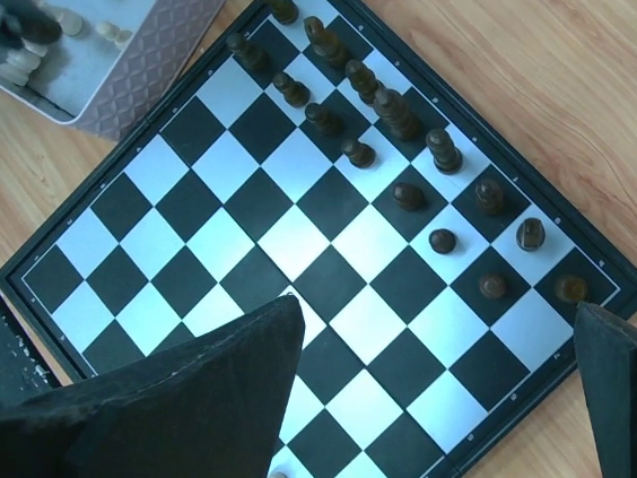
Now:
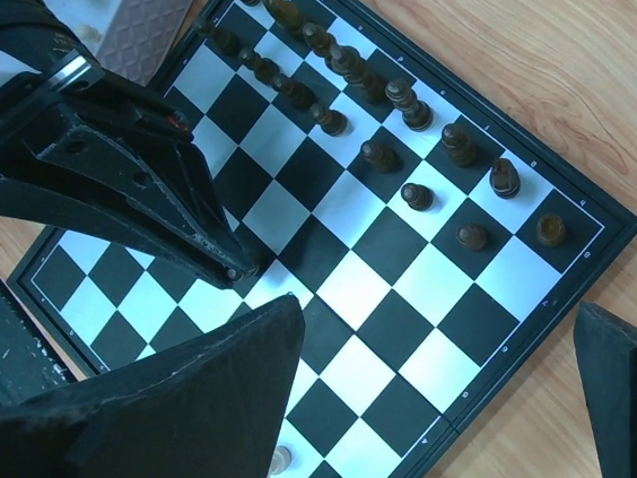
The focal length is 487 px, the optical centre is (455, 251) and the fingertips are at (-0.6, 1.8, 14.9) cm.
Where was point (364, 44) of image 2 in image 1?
[400, 81]
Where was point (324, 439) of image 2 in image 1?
[325, 469]
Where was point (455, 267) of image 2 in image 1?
[472, 312]
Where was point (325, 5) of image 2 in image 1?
[363, 35]
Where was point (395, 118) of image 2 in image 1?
[425, 158]
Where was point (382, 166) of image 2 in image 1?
[409, 206]
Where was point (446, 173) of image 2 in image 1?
[471, 219]
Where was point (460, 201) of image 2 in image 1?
[482, 249]
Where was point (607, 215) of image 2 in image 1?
[623, 277]
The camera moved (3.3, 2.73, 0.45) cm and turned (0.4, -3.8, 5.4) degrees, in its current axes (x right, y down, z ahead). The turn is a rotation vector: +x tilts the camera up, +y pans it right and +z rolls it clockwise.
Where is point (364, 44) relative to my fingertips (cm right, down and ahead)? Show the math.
Same point in image 1: (400, 81)
Lens distortion: small
Without the rotation = (400, 81) rotated by (-0.4, 3.8, -5.4) degrees = (417, 90)
Shift in x = 417 - 364 = 53 px
Pixels from centre = 417 - 455 = -38 px
Depth = (focal length * move right - pixels from centre * move ahead) / shift = (487 * 3.3 - (-38) * 0.45) / 53 = (1607.1 - (-17.1)) / 53 = 1624.2 / 53 = 30.6 cm
Right of the camera = (x - centre x) * depth / focal length = (364 - 455) * 30.6 / 487 = -5.7 cm
Down from the camera = (y - centre y) * depth / focal length = (44 - 251) * 30.6 / 487 = -13.0 cm
From the fingertips = (right, down, depth) - fingertips = (-5.7, -13.0, 30.6) - (-0.6, 1.8, 14.9) = (-5.1, -14.8, 15.7) cm
Would closing now pinch that exact spot? no
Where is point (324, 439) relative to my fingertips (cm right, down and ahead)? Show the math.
Same point in image 1: (325, 469)
Lens distortion: small
Without the rotation = (325, 469) rotated by (-0.4, 3.8, -5.4) degrees = (380, 480)
Shift in x = 380 - 324 = 56 px
Pixels from centre = 380 - 455 = -75 px
Depth = (focal length * move right - pixels from centre * move ahead) / shift = (487 * 3.3 - (-75) * 0.45) / 56 = (1607.1 - (-33.75)) / 56 = 1640.85 / 56 = 29.3 cm
Right of the camera = (x - centre x) * depth / focal length = (324 - 455) * 29.3 / 487 = -7.9 cm
Down from the camera = (y - centre y) * depth / focal length = (439 - 251) * 29.3 / 487 = 11.3 cm
From the fingertips = (right, down, depth) - fingertips = (-7.9, 11.3, 29.3) - (-0.6, 1.8, 14.9) = (-7.3, 9.5, 14.4) cm
Would closing now pinch that exact spot? no
